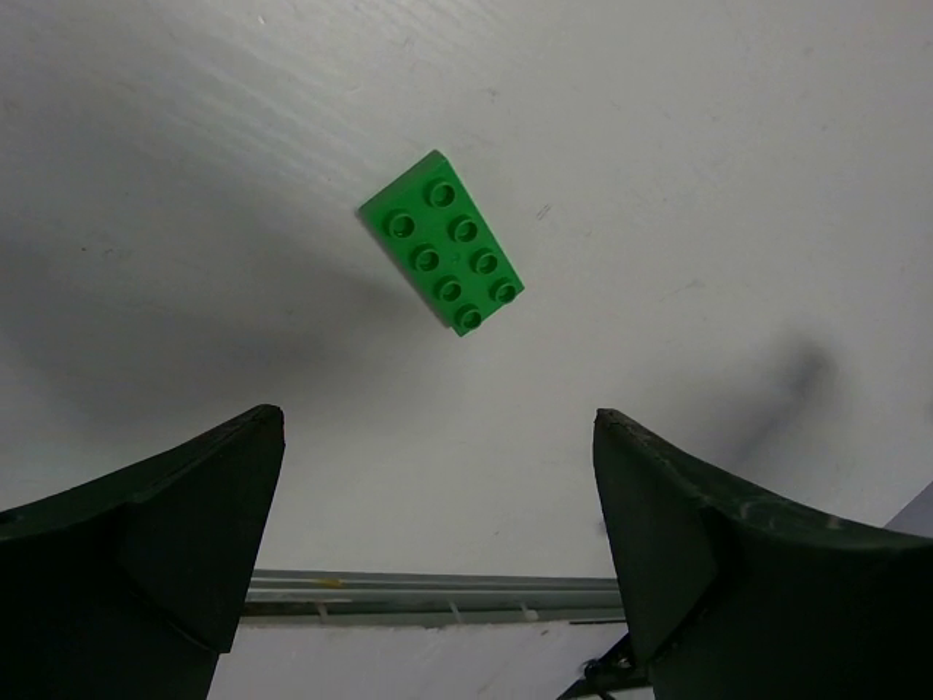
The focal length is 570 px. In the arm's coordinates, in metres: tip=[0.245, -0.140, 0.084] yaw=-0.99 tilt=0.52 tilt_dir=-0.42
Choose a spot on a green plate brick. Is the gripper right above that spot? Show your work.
Green plate brick: at (426, 218)
Where the gripper would land: (354, 297)
Error right in the picture ~ 0.024 m
Error up in the picture ~ 0.029 m
Picture right, in the arm's axes = (cos(yaw), sin(yaw)) = (cos(-0.99), sin(-0.99)) = (0.549, -0.836)
Picture up, in the arm's axes = (-sin(yaw), cos(yaw)) = (0.836, 0.549)
Move = error right * picture right + error up * picture up = 0.024 * (0.549, -0.836) + 0.029 * (0.836, 0.549) = (0.037, -0.004) m
Goal = tip + move = (0.245, -0.140) + (0.037, -0.004) = (0.282, -0.144) m
Length of the move = sqrt(0.037**2 + (-0.004)**2) = 0.037 m
Lined up (within 0.02 m)? 0.037 >= 0.02, so no
